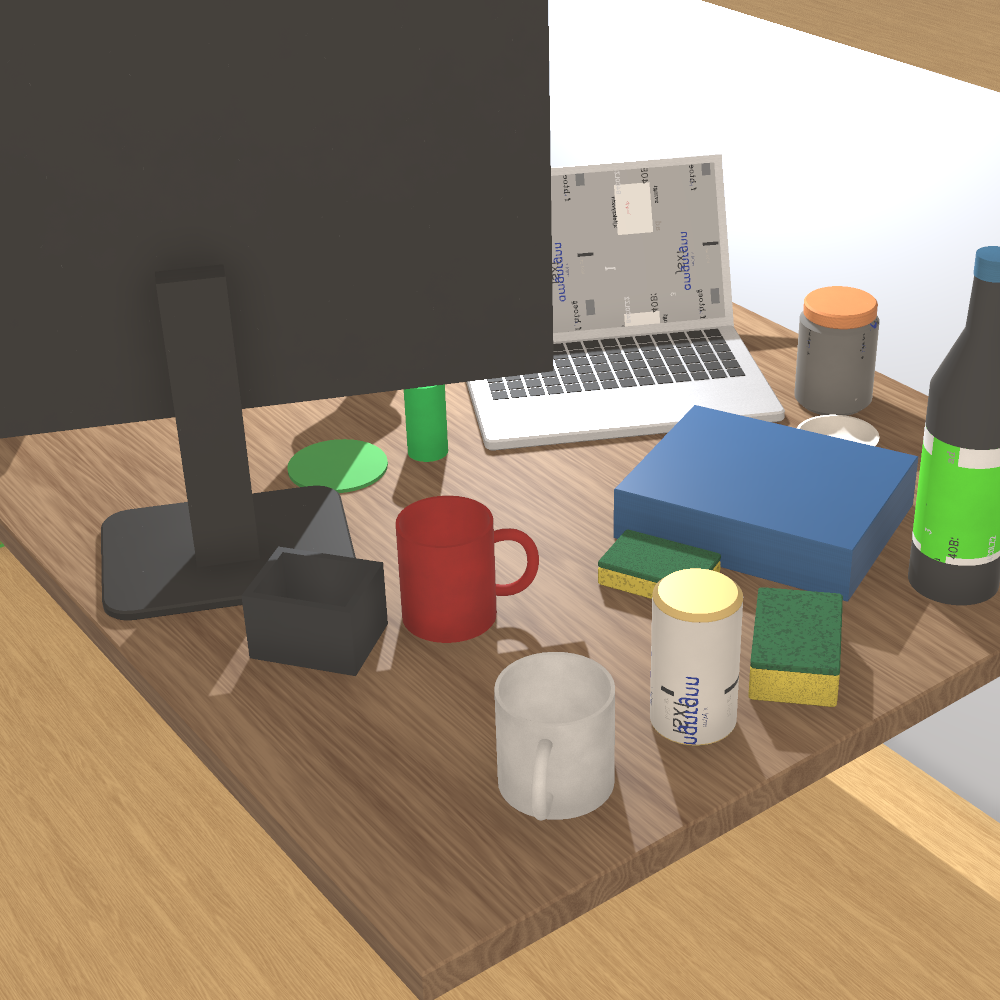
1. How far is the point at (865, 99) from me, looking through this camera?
About 6.4 feet.
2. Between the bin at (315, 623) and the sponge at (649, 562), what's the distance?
About 1.0 feet.
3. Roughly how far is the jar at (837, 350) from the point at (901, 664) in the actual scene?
About 1.3 feet.
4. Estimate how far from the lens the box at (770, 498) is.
About 4.9 feet.
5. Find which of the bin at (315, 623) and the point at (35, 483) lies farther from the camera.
The point at (35, 483).
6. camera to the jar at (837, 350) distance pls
About 5.5 feet.
